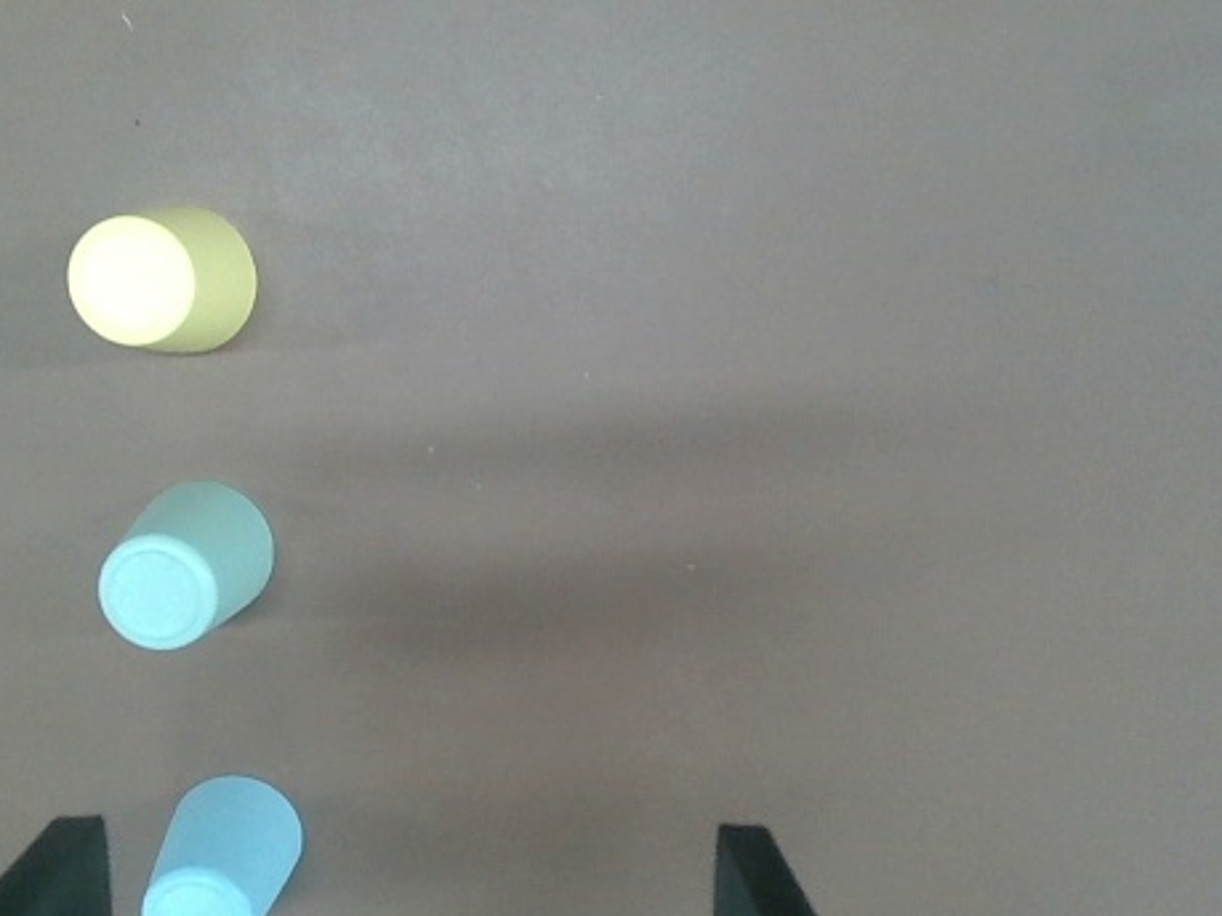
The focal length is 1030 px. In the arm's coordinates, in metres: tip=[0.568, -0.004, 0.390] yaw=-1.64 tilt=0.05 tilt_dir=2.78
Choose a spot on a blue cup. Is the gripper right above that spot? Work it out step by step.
Blue cup: pixel (232, 840)
Going straight down, the gripper lands at: (473, 466)
Error right in the image ≈ -0.127 m
Error up in the image ≈ -0.187 m
Image right, in the arm's axes = (cos(yaw), sin(yaw)) = (cos(-1.64), sin(-1.64)) = (-0.069, -0.998)
Image up, in the arm's axes = (-sin(yaw), cos(yaw)) = (0.998, -0.069)
Move = error right * image right + error up * image up = -0.127 * (-0.069, -0.998) + (-0.187) * (0.998, -0.069) = (-0.178, 0.140) m
Goal = tip + move = (0.568, -0.004) + (-0.178, 0.140) = (0.390, 0.136) m
Distance to move = sqrt((-0.178)^2 + 0.140^2) = 0.226 m
Lined up (within 0.02 m)? 0.226 >= 0.02, so no
